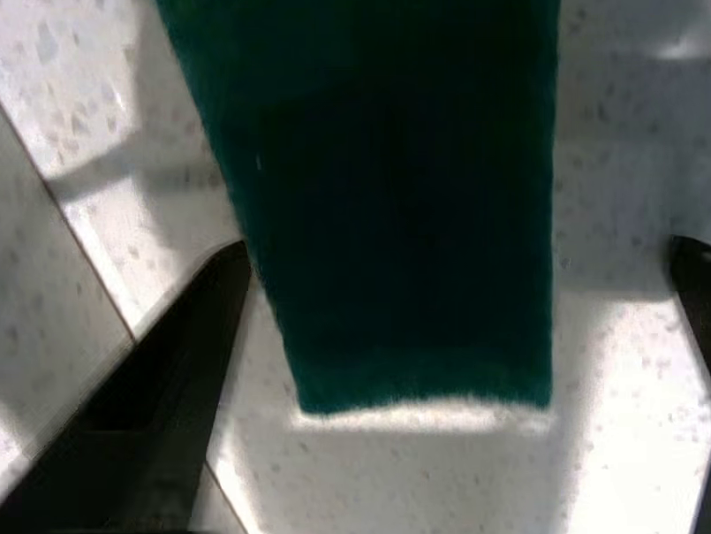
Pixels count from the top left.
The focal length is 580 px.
Operator: Could you tell me how far apart the spot at (134, 225) and the spot at (42, 129) really are (inches)? Leave out the unit.
Robot: 1.0
Operator: For this image, determine the depth of the spot at (214, 318). Use inches. Leave out the unit.
Robot: 4.4
Operator: What's the depth of the spot at (42, 129) in this frame (inches)? Leave out the unit.
Robot: 4.7
Operator: Range to the spot at (125, 280) (inches)? Leave out the unit.
Robot: 5.6
Operator: Work out how far the spot at (681, 62) is from the camera's viewpoint. Use inches. Leave out the unit.
Robot: 3.8
Operator: Estimate depth: the spot at (277, 213). Use inches. Leave out the unit.
Robot: 4.1
Operator: Is the spot at (516, 510) nearer than 10 in to the camera or not?
Robot: Yes.
